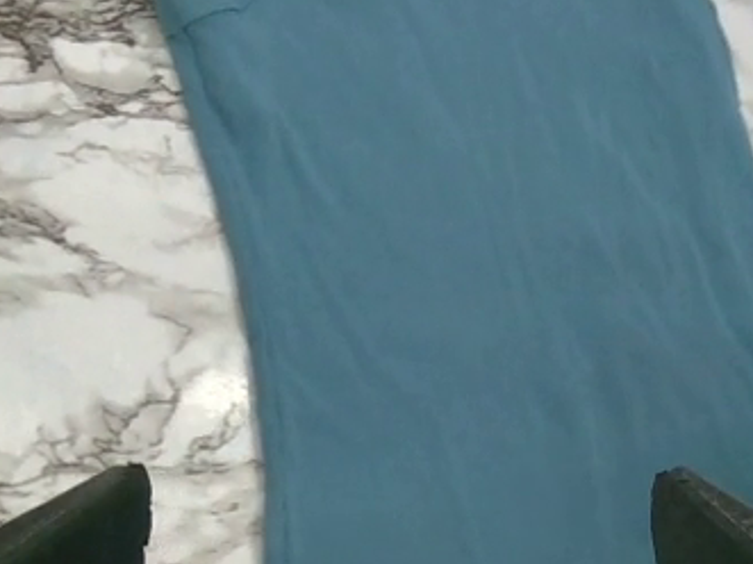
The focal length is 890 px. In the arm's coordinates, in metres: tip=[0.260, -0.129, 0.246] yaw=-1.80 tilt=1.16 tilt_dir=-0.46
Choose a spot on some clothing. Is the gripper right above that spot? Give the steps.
Clothing: at (453, 55)
Where the gripper would land: (152, 539)
Error right in the picture ≈ 0.130 m
Error up in the picture ≈ 0.244 m
Picture right, in the arm's axes = (cos(yaw), sin(yaw)) = (cos(-1.80), sin(-1.80)) = (-0.227, -0.974)
Picture up, in the arm's axes = (-sin(yaw), cos(yaw)) = (0.974, -0.227)
Move = error right · picture right + error up · picture up = 0.130 · (-0.227, -0.974) + 0.244 · (0.974, -0.227) = (0.208, -0.182) m
New position = tip + move = (0.260, -0.129) + (0.208, -0.182) = (0.468, -0.311) m
Distance to move = √(0.208² + (-0.182)²) = 0.276 m
Lined up (within 0.02 m)? 0.276 ≥ 0.02, so no
